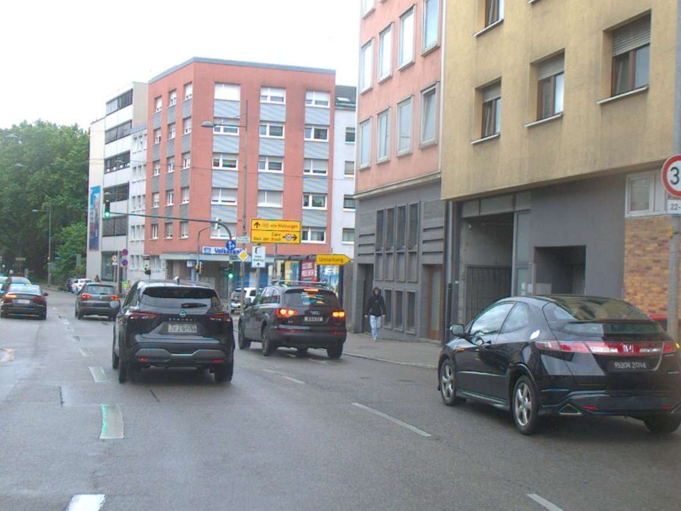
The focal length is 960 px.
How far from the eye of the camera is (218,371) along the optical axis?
593 inches

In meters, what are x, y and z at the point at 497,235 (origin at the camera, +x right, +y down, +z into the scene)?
(4.59, -0.57, 28.22)

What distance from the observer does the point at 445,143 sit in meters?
27.6

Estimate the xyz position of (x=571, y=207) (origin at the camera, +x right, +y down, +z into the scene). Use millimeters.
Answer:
(5117, -1004, 21426)

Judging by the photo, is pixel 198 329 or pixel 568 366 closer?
pixel 568 366

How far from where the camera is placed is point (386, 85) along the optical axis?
34.6 meters

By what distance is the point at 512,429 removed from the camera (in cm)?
1058

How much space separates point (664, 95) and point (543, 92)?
557 cm

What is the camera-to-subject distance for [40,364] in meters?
18.1

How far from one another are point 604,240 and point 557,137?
2.51m

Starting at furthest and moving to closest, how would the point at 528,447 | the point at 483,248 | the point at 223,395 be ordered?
the point at 483,248
the point at 223,395
the point at 528,447

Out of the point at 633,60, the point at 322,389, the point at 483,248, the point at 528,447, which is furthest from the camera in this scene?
the point at 483,248

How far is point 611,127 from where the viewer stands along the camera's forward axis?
62.3ft

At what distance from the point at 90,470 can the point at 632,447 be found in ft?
17.3

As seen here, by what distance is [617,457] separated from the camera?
896 cm

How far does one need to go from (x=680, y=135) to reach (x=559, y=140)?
175 inches

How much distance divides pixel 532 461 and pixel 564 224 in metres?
13.6

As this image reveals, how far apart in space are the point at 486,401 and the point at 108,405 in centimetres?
481

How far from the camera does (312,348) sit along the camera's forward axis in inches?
890

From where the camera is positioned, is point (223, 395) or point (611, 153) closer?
point (223, 395)

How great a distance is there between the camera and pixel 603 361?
9495 mm

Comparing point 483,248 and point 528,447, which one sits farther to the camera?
point 483,248

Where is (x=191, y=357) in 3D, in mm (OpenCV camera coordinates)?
(-2238, 1466, 14289)
